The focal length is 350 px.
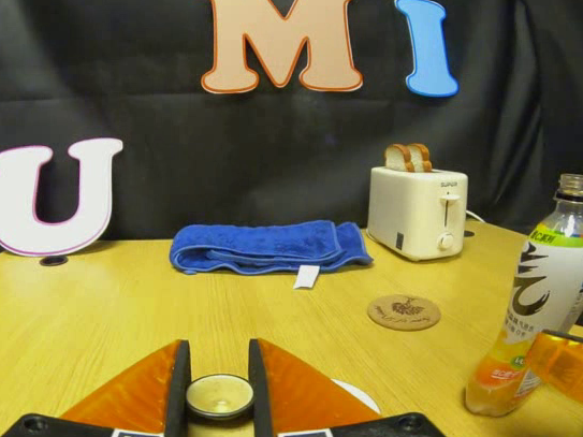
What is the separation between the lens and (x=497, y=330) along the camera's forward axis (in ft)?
1.03

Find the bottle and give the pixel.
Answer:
[550,287]

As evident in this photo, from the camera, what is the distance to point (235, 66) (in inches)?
24.35

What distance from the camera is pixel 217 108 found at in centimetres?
64.5

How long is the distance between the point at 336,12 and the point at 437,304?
0.67 m

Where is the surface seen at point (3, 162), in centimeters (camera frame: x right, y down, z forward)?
(-59.7, -12.5, 52.6)

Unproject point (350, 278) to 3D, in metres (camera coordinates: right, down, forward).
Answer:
(0.088, 0.099, 0.493)

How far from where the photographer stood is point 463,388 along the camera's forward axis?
23.1 cm

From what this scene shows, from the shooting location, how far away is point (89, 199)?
589 millimetres

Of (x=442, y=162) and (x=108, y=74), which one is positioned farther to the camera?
(x=442, y=162)

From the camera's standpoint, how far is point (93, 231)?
1.821ft

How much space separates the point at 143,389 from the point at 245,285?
37.0cm

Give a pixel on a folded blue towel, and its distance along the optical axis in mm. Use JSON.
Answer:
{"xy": [270, 245], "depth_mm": 570}

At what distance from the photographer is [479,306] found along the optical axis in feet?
1.24

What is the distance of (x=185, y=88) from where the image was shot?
622 mm

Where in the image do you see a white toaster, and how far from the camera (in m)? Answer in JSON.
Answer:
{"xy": [418, 210], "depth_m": 0.518}

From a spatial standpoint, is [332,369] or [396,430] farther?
[332,369]

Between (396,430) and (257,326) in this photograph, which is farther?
(257,326)

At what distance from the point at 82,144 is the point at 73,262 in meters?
0.30

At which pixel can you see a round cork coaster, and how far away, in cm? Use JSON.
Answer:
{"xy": [405, 311], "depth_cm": 37.4}

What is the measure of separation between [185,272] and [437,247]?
1.316ft
